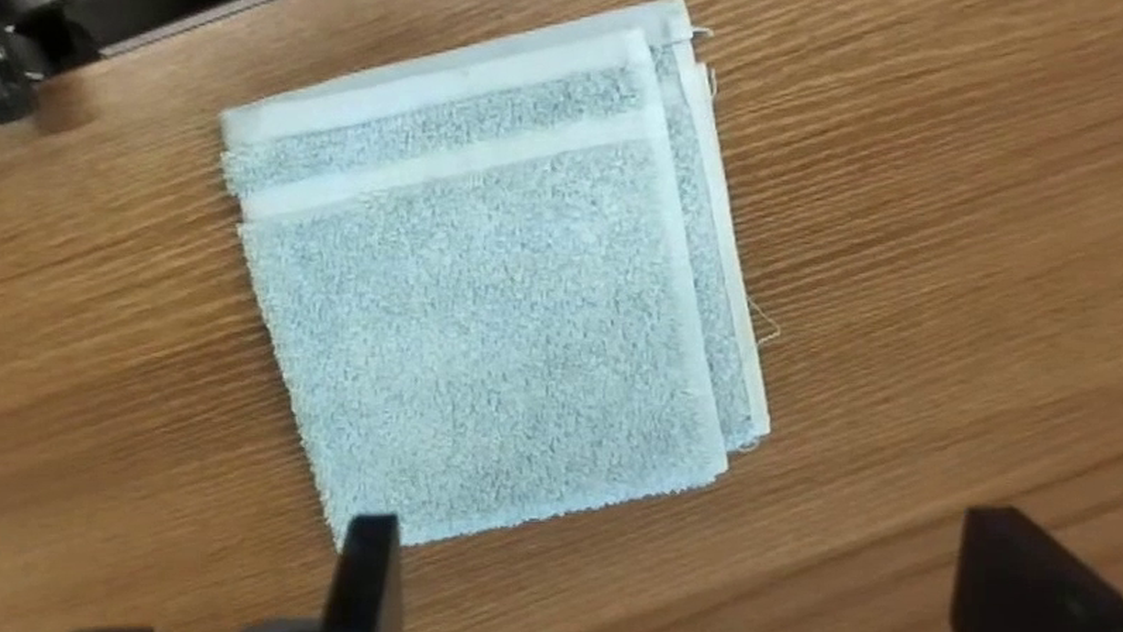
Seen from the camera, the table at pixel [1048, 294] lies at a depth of 0.41m.
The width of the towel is 0.17m.
